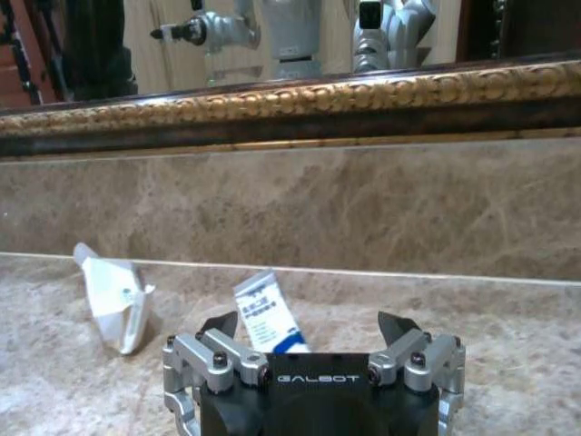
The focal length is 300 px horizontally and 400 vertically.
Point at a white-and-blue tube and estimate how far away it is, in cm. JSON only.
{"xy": [266, 320], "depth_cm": 33.3}
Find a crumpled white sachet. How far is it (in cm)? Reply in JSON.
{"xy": [116, 294], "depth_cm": 34.6}
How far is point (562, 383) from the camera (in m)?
0.247
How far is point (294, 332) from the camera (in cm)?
31.3
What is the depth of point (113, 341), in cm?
31.2
